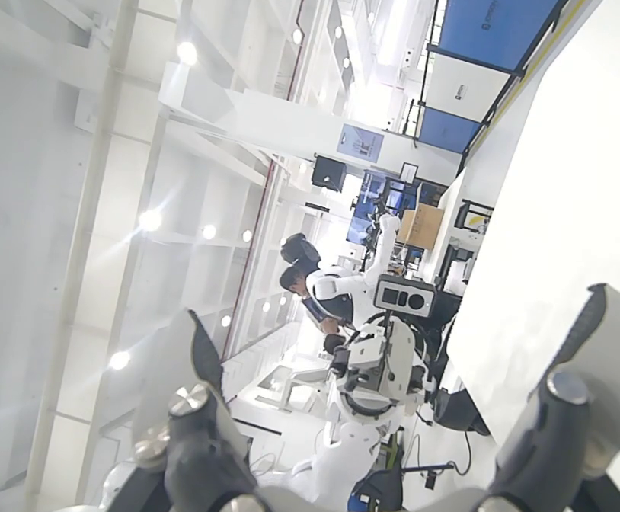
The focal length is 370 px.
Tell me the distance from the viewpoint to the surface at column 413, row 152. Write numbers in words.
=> four hundred seventeen centimetres
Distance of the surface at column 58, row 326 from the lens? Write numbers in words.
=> four hundred forty-four centimetres
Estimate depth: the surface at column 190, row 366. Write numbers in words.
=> nine centimetres
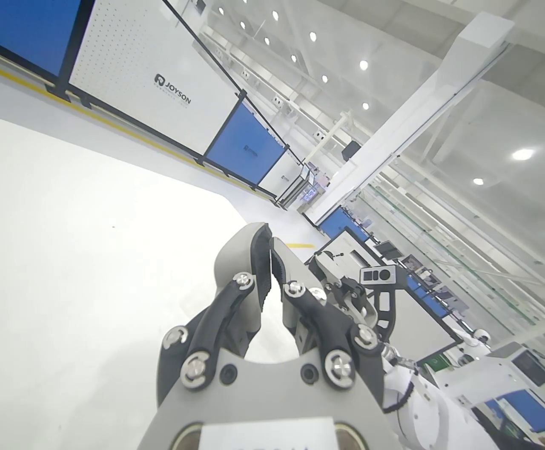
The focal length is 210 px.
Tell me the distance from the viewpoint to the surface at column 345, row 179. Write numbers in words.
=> three hundred seventy-two centimetres
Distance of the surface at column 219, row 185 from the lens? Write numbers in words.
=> two hundred forty-six centimetres
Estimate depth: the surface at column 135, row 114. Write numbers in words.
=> one hundred seventy-five centimetres
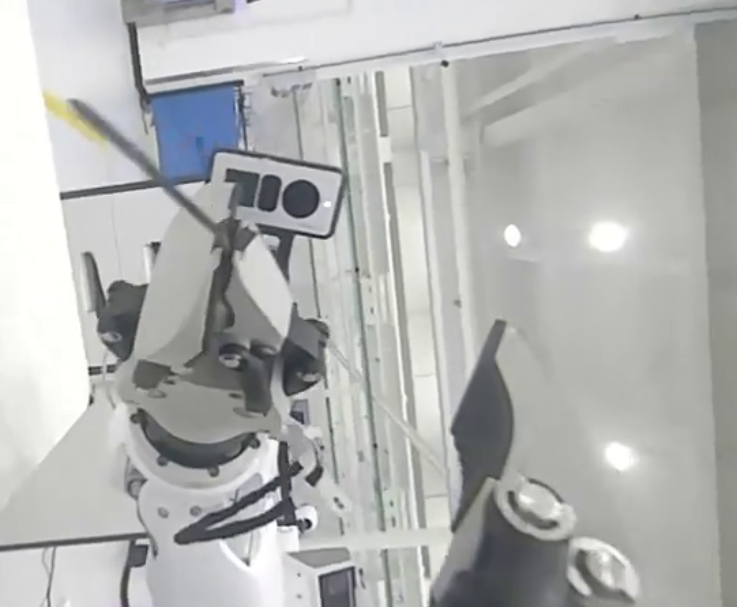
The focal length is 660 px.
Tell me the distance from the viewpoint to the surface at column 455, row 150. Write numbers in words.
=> five hundred twenty centimetres
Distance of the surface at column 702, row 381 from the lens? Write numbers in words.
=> three hundred ninety-five centimetres
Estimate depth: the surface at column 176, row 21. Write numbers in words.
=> three hundred sixty-five centimetres
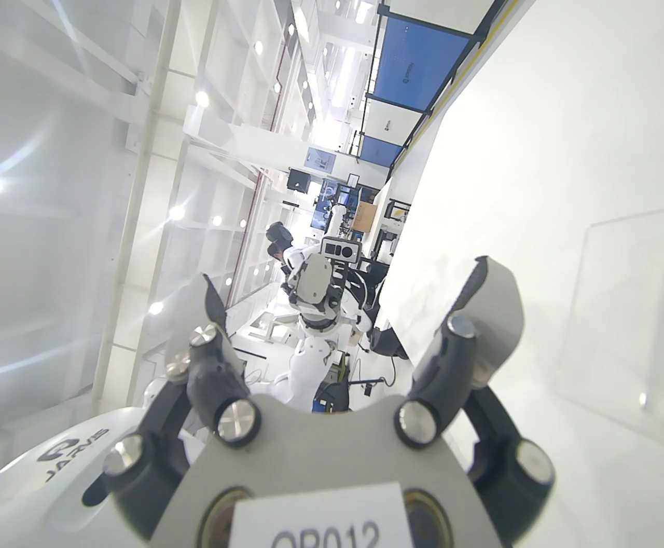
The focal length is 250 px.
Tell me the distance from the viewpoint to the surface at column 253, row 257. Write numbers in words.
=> six hundred ninety-eight centimetres
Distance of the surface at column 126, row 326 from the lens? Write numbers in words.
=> four hundred sixteen centimetres
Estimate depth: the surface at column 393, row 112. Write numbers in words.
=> two hundred ninety-nine centimetres
